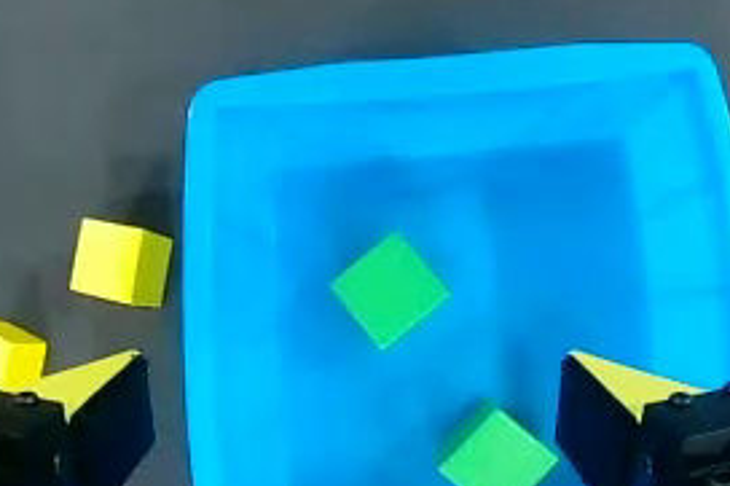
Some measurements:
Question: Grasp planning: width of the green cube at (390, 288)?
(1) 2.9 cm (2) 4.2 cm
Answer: (1)

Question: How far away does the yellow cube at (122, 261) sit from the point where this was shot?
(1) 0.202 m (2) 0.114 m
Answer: (1)

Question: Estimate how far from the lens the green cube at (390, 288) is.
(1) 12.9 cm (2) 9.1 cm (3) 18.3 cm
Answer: (3)

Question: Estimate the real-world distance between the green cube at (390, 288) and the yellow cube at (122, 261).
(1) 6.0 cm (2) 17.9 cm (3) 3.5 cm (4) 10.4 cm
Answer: (4)

